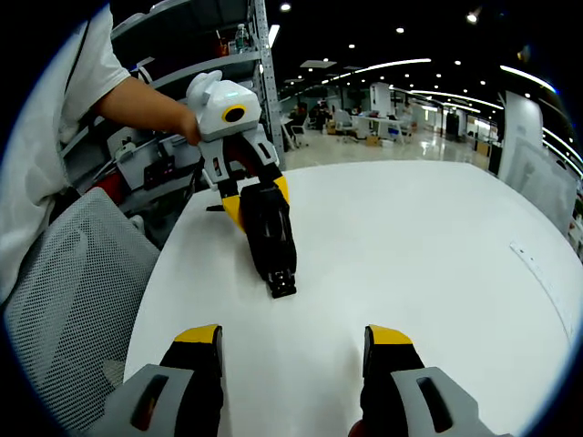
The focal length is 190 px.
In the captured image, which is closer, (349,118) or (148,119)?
(148,119)

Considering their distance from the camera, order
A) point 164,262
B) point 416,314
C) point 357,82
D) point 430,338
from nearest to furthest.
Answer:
point 430,338 → point 416,314 → point 164,262 → point 357,82

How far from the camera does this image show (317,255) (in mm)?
240

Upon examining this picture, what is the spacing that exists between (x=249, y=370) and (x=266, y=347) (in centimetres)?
2.7

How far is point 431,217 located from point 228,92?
1.187 feet

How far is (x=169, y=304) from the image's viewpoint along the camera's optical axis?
7.33 inches

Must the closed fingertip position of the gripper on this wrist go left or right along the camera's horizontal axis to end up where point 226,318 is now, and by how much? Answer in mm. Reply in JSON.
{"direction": "left", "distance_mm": 72}

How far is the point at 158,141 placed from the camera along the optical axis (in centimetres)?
96.5

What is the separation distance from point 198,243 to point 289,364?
238 mm

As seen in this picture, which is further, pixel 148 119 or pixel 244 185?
pixel 244 185

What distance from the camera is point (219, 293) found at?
0.201 metres

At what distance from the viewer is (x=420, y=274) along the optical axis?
7.33 inches

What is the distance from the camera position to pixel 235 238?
288 mm

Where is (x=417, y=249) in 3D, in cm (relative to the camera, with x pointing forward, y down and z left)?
(22.1, 2.6, -16.6)

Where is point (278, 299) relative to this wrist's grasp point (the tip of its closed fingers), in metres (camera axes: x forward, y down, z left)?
(0.062, 0.009, 0.020)

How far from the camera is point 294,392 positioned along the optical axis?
107mm

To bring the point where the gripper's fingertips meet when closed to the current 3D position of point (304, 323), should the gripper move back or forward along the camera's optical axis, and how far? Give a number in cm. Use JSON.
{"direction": "forward", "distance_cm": 3.6}

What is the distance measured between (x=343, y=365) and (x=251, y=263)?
16.3cm

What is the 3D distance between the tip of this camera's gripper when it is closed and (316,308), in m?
0.054

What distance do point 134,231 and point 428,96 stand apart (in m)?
6.554

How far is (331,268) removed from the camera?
0.219 metres

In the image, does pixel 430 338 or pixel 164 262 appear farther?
pixel 164 262

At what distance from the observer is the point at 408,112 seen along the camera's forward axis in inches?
157.89

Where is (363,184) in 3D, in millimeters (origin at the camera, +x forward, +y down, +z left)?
(419, -108, -160)

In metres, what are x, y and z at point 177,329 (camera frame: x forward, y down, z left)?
(0.159, 0.104, 0.124)

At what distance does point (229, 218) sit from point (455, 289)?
375mm

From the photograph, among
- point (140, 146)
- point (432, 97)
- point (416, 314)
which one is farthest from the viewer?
point (432, 97)
